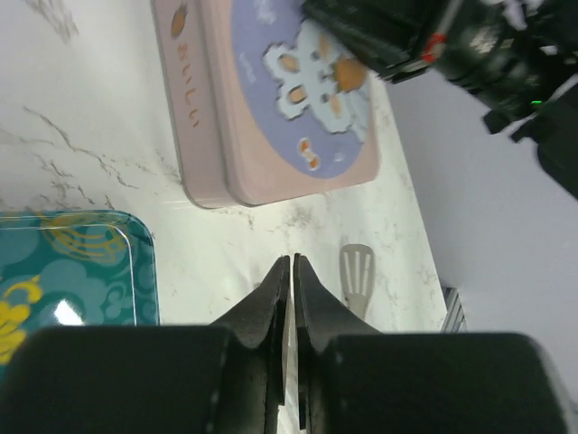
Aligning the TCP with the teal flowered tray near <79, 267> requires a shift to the left.
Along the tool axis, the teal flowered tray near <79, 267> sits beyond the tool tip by 0.022 m.
